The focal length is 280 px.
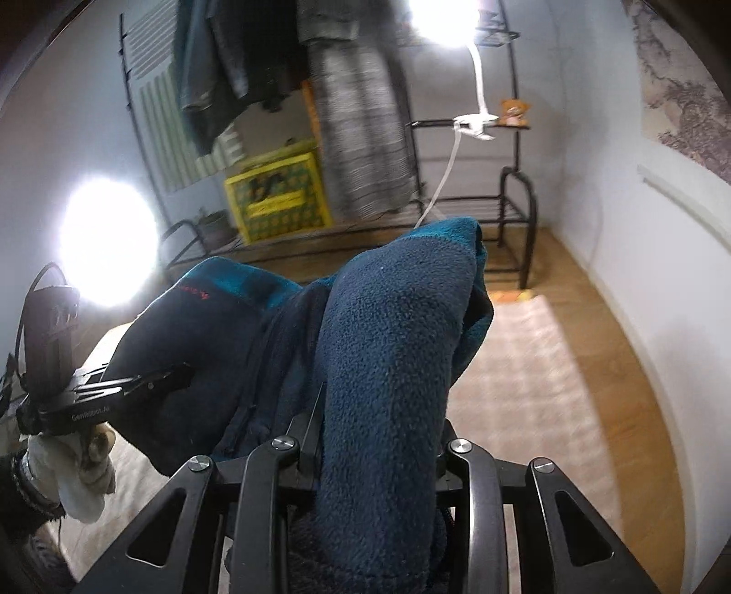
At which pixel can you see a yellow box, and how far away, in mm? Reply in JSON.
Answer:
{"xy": [278, 201], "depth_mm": 830}

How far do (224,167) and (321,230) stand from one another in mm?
458

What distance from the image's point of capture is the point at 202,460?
0.215 ft

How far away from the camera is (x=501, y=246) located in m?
1.094

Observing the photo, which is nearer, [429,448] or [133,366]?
[429,448]

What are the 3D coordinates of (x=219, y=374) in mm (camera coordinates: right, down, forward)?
(-112, 44, 190)

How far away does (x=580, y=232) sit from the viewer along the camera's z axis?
0.931 m

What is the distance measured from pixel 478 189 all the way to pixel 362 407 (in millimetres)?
1345

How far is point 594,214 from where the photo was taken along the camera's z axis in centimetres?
79.1

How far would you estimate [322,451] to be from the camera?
3.16 inches

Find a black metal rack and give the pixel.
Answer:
(516, 215)

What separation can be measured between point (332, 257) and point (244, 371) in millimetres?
1084

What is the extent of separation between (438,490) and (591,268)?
124.4 cm

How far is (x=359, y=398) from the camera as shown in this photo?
7.3cm

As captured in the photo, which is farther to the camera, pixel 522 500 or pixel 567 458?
pixel 567 458

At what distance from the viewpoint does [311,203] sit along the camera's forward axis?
2.755 ft

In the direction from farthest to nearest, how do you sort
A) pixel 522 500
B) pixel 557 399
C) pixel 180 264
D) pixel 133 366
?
pixel 180 264
pixel 557 399
pixel 133 366
pixel 522 500

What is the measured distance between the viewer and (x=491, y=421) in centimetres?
27.8

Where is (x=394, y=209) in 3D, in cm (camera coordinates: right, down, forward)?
(7.6, -30.7, 75.7)
